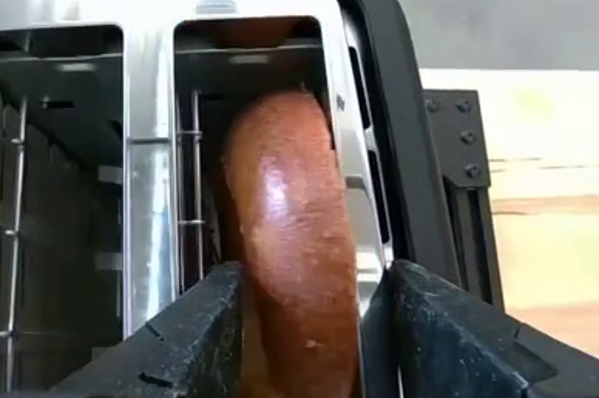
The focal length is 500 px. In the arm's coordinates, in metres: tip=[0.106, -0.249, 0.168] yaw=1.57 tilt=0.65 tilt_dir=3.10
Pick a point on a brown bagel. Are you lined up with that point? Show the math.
Brown bagel: at (291, 290)
Where the gripper would land if it went straight down: (329, 289)
Offset right in the picture ≈ -0.009 m
Offset up in the picture ≈ -0.001 m
Picture right, in the arm's axes = (cos(yaw), sin(yaw)) = (cos(1.57), sin(1.57)) = (0.001, 1.000)
Picture up, in the arm's axes = (-sin(yaw), cos(yaw)) = (-1.000, 0.001)
Move = offset right · picture right + offset up · picture up = -0.009 · (0.001, 1.000) + (-0.001) · (-1.000, 0.001) = (0.001, -0.009) m
Target = tip + move = (0.106, -0.249) + (0.001, -0.009) = (0.107, -0.258) m
Distance to move = √(0.001² + (-0.009)²) = 0.009 m
Lined up (within 0.02 m)? 0.009 < 0.02, so yes
